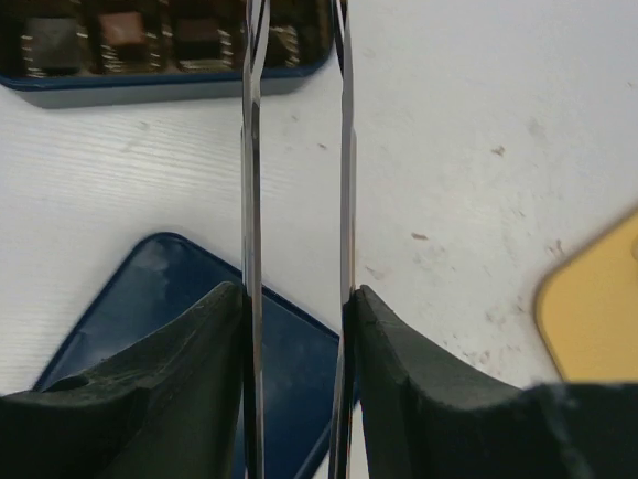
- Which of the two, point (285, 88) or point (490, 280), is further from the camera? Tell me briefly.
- Point (490, 280) is more distant.
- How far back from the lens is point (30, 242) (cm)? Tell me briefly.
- Around 28.2 centimetres.
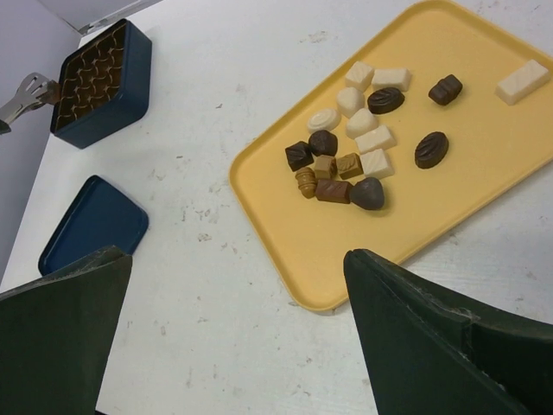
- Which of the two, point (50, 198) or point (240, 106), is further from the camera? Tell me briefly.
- Point (50, 198) is more distant.
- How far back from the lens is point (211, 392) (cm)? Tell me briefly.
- Around 38.9 centimetres.
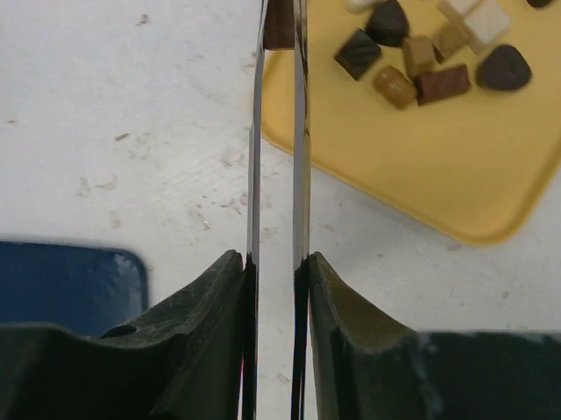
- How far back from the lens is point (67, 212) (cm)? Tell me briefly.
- Around 32.3 centimetres.
